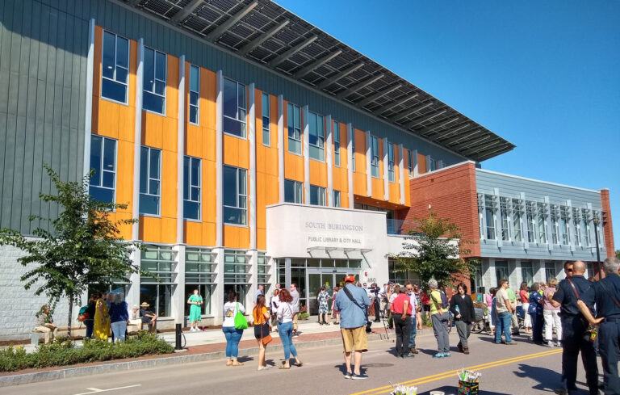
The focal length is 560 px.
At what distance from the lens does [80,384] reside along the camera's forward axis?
11352 millimetres

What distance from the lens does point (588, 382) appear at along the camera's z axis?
814cm

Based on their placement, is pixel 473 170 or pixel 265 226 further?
pixel 473 170

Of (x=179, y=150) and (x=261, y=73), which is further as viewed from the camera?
(x=261, y=73)

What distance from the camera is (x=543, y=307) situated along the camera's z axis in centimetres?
1572

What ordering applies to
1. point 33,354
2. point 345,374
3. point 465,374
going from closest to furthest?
point 465,374, point 345,374, point 33,354

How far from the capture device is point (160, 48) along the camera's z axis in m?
25.1

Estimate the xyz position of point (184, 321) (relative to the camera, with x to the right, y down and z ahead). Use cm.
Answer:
(-530, 522, 2369)

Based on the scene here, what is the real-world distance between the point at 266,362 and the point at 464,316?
17.0 feet

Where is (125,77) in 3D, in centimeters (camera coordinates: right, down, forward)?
(-777, -503, 2362)

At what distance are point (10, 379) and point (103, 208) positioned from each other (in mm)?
5548

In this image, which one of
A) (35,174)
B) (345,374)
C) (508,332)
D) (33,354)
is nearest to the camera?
(345,374)

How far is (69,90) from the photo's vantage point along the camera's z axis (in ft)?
70.4

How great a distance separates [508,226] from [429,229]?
618 inches

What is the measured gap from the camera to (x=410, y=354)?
540 inches

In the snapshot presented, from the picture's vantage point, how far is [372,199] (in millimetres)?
36938

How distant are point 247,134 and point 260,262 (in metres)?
6.45

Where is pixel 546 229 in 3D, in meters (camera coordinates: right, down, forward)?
(17.89, 2.38, 42.47)

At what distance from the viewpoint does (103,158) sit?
73.3 feet

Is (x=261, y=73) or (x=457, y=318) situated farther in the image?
(x=261, y=73)

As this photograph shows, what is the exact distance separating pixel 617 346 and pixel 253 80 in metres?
24.4

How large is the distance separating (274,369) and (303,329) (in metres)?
10.3

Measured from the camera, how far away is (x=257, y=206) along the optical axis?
28.2 m
